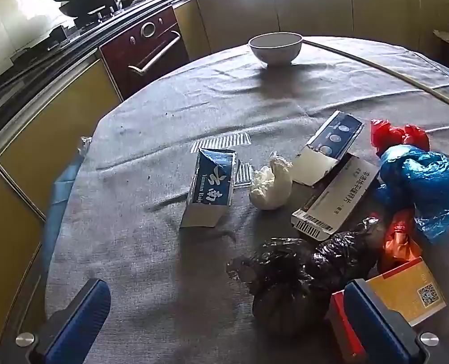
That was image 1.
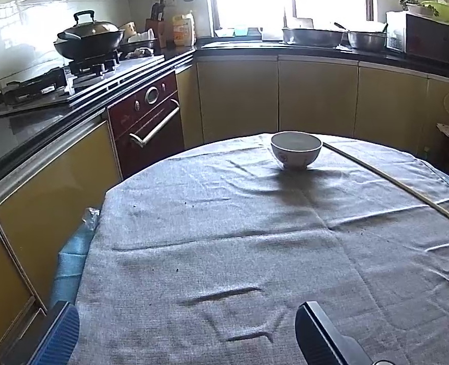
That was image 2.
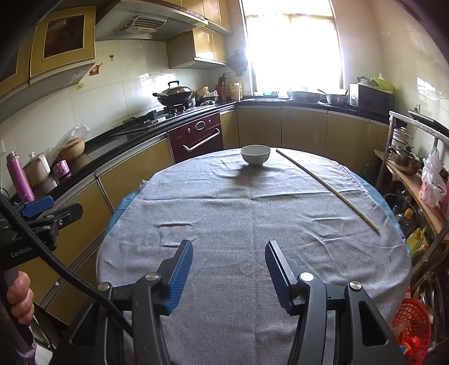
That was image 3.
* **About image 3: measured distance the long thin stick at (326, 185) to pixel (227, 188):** 0.319m.
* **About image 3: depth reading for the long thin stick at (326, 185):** 0.488m.
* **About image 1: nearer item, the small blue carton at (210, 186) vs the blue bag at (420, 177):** The blue bag.
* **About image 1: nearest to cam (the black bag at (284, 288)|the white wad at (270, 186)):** The black bag.
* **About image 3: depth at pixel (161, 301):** 0.066m.
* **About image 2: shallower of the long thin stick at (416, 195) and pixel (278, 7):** The long thin stick at (416, 195).
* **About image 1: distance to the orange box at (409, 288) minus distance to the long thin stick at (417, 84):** -0.258m.
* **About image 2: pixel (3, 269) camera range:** 0.415m.
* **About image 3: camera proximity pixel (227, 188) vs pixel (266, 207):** Pixel (266, 207).
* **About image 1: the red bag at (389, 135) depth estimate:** 0.272m.
